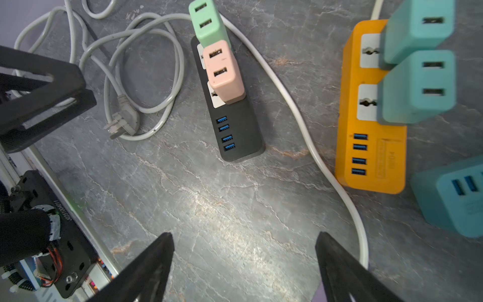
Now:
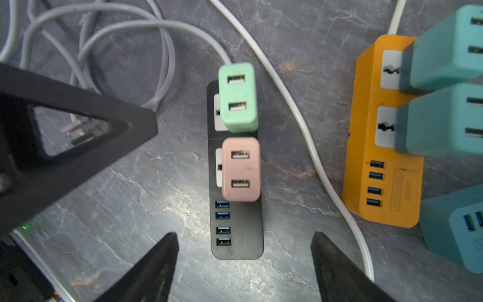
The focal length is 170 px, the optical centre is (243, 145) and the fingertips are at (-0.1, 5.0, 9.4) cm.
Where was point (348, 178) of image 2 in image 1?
[339, 154]
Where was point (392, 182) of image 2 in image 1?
[375, 152]
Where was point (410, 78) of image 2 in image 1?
[384, 55]
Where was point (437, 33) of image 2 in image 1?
[400, 11]
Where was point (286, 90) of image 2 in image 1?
[277, 79]
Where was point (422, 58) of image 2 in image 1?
[391, 35]
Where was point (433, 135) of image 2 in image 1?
[399, 100]
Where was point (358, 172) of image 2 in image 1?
[343, 145]
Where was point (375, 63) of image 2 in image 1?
[354, 47]
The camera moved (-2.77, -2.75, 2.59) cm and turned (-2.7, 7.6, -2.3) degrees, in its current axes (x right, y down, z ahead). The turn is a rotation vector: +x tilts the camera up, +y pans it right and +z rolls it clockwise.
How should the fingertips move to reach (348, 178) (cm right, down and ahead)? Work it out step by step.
Match in image 1: (339, 154)
Lens distortion: small
Corrected for the turn = (339, 154) rotated by (2.7, -7.6, 2.3) degrees = (311, 149)
Shift in x = 311 − 348 = -37 px
Pixels from centre = 311 − 243 = 68 px
Depth = (focal length × move right − pixels from centre × move ahead) ÷ shift = (170 × (-2.77) − 68 × 2.59) ÷ (-37) = (-470.9 − 176.12) ÷ (-37) = -647.02 ÷ (-37) = 17.5 cm
Right of the camera ≈ 10.8 cm
Down from the camera ≈ 3.1 cm
Offset = (right, down, depth) − fingertips = (10.8, 3.1, 17.5) − (-0.1, 5.0, 9.4) = (10.9, -1.9, 8.1) cm
Between the fingers? no
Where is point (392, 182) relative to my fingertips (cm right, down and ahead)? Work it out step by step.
Match in image 1: (375, 152)
Lens distortion: small
Corrected for the turn = (375, 152) rotated by (2.7, -7.6, 2.3) degrees = (342, 148)
Shift in x = 342 − 392 = -50 px
Pixels from centre = 342 − 243 = 99 px
Depth = (focal length × move right − pixels from centre × move ahead) ÷ shift = (170 × (-2.77) − 99 × 2.59) ÷ (-50) = (-470.9 − 256.41) ÷ (-50) = -727.31 ÷ (-50) = 14.5 cm
Right of the camera ≈ 12.7 cm
Down from the camera ≈ 3.0 cm
Offset = (right, down, depth) − fingertips = (12.7, 3.0, 14.5) − (-0.1, 5.0, 9.4) = (12.8, -2.0, 5.1) cm
Between the fingers? no
